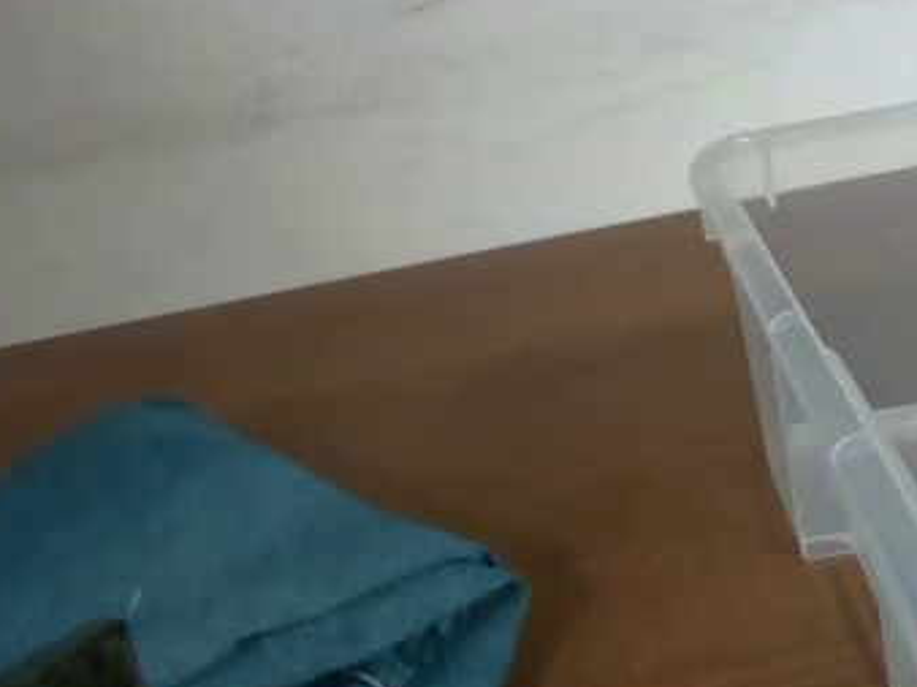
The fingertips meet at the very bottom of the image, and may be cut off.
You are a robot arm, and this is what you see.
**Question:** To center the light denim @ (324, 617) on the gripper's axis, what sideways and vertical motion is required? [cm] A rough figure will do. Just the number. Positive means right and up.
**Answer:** -8, -12

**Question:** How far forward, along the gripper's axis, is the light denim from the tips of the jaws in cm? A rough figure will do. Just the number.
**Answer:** 13

